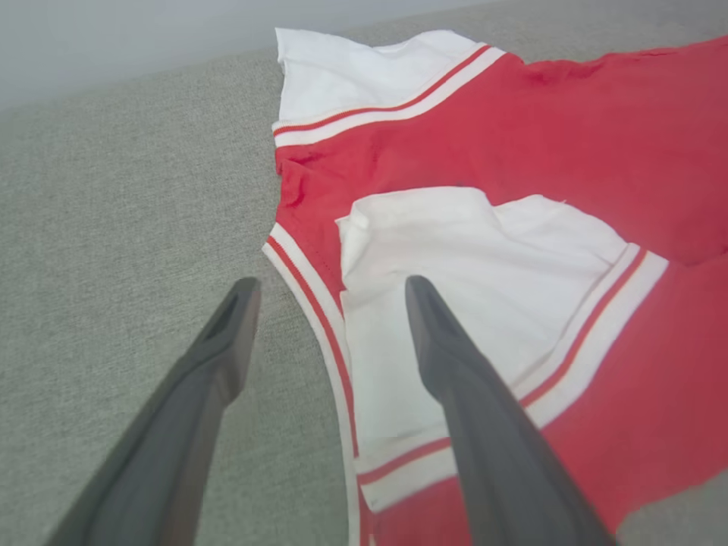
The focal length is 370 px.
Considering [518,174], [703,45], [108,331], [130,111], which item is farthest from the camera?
[703,45]

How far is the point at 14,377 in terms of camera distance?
6.27 inches

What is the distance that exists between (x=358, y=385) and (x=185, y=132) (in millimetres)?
193

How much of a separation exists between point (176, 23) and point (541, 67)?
37.9cm

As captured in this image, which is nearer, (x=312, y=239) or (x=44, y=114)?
(x=312, y=239)

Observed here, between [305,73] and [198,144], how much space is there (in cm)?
8.0

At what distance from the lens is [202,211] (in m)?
0.200

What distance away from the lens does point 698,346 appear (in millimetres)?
170

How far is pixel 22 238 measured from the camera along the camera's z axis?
19.2 cm

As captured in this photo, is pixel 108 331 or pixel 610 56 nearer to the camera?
pixel 108 331

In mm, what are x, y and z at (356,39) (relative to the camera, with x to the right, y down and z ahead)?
(-6, -188, 288)

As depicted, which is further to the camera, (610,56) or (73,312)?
(610,56)

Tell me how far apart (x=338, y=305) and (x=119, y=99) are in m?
0.228

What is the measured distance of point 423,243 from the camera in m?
0.179

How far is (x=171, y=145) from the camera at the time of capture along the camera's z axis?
22.5 cm

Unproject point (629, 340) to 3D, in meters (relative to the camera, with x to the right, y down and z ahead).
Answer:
(0.118, 0.030, 0.167)

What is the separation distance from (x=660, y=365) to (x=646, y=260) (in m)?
0.050

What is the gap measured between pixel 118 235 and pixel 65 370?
0.073m

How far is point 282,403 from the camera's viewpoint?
15.9 cm

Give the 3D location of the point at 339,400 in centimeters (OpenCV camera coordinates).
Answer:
(-1.1, 5.5, 16.1)

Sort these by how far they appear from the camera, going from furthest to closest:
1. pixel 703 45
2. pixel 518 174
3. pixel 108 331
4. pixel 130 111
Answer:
pixel 703 45
pixel 130 111
pixel 518 174
pixel 108 331

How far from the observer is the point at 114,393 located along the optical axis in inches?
6.21

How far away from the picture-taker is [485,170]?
209 mm
